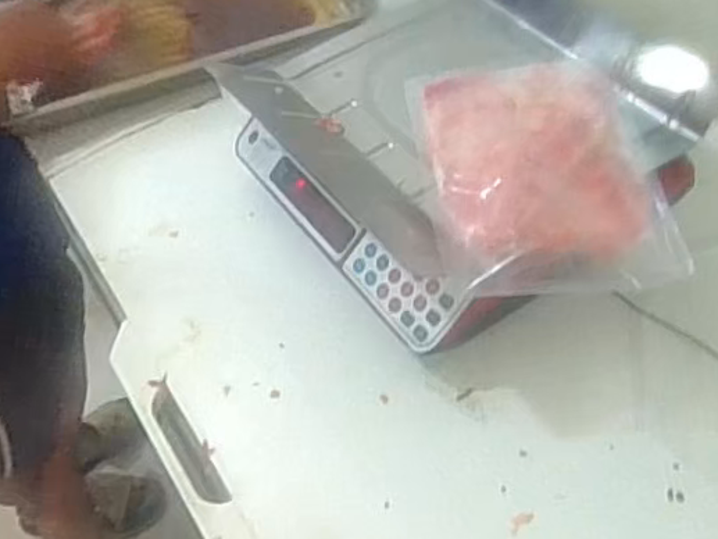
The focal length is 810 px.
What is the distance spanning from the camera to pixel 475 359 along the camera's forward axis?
0.703 metres

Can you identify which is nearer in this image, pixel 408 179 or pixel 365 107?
pixel 408 179

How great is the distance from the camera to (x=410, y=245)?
2.285ft

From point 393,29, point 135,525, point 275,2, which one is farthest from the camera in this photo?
point 135,525

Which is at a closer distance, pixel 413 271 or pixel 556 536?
pixel 556 536

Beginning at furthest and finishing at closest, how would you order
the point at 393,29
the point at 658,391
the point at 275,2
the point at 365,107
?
the point at 275,2 → the point at 393,29 → the point at 365,107 → the point at 658,391

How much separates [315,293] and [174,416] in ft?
0.542

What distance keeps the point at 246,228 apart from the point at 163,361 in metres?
0.157

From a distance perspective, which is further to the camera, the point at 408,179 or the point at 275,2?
the point at 275,2

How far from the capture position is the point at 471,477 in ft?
2.108

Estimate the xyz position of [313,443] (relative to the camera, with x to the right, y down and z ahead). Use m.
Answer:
(-0.038, 0.146, 0.678)

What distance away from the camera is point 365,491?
64.8 cm

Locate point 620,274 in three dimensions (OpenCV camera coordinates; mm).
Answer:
(207, 4, 627)

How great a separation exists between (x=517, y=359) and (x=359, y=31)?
0.411 meters

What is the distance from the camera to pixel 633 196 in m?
0.648

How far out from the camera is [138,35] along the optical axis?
3.503ft

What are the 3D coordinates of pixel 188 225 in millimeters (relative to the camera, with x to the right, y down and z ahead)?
(-176, -45, 842)

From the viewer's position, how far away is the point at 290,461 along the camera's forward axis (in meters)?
0.673

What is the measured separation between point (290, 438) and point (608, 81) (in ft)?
1.435

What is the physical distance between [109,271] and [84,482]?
3.111 ft

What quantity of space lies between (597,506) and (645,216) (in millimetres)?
232

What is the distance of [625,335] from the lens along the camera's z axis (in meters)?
0.702

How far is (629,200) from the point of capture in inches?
25.50
